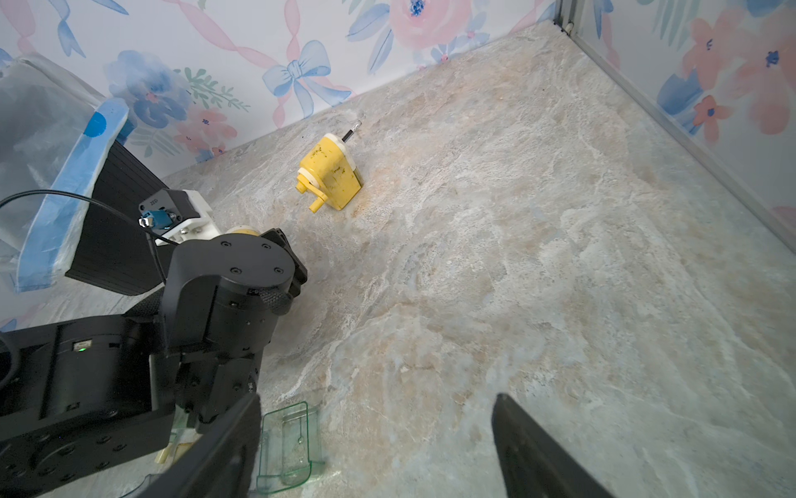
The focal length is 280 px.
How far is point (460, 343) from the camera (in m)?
0.280
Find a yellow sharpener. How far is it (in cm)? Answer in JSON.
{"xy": [327, 168], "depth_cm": 37.6}
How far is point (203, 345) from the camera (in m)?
0.179
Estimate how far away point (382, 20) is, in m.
0.513
